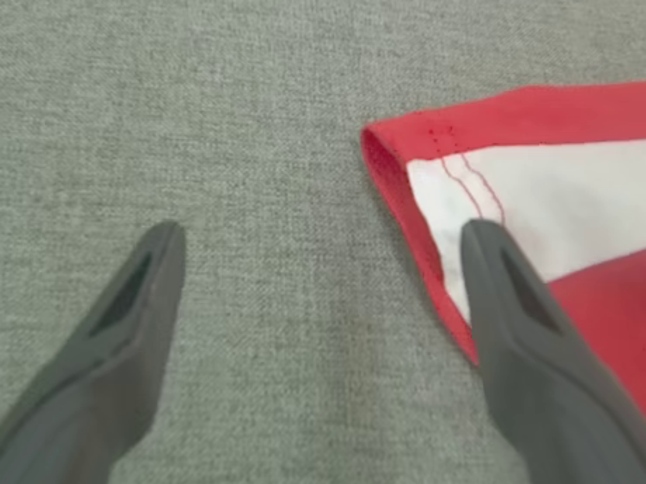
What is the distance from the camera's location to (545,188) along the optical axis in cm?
16.6

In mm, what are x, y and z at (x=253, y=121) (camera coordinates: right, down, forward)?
(-17, -30, 169)

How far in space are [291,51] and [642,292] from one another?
0.11m

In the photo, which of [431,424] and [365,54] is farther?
[365,54]

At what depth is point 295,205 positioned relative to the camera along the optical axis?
0.527 feet

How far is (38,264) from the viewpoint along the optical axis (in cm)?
14.2

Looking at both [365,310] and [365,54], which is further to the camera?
[365,54]

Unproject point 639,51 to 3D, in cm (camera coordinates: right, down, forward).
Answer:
(10.1, -6.1, 21.4)

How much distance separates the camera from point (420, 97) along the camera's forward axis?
18.4cm

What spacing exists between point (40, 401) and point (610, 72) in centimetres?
18.9

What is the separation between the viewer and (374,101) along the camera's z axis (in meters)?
0.18

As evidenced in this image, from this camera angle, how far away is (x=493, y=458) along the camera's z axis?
0.14m

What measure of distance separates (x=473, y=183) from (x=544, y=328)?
0.270 feet

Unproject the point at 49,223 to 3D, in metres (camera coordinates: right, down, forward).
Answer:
(-0.059, -0.004, 0.146)

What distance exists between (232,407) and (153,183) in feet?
0.18

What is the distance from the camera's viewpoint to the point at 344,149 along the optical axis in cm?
17.0

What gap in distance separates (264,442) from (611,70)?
6.00 inches

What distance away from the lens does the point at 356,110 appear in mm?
177

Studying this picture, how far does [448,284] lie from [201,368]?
0.183 ft

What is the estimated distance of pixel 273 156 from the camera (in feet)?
0.54
